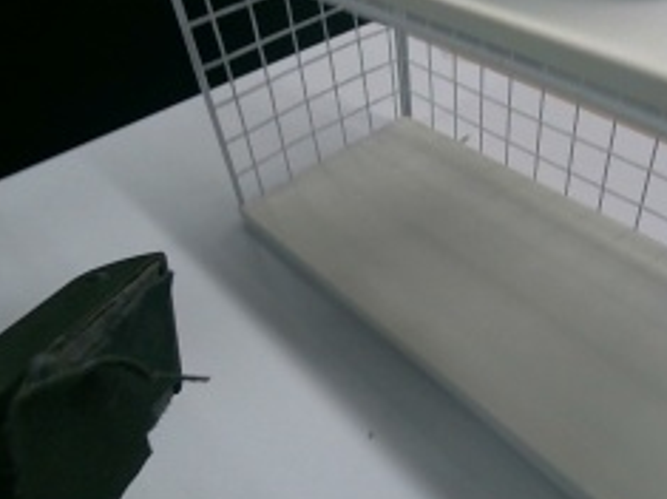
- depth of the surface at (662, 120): 13.3 cm
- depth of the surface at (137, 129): 55.5 cm
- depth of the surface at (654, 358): 28.4 cm
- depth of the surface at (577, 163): 42.3 cm
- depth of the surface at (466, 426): 29.5 cm
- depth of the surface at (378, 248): 37.5 cm
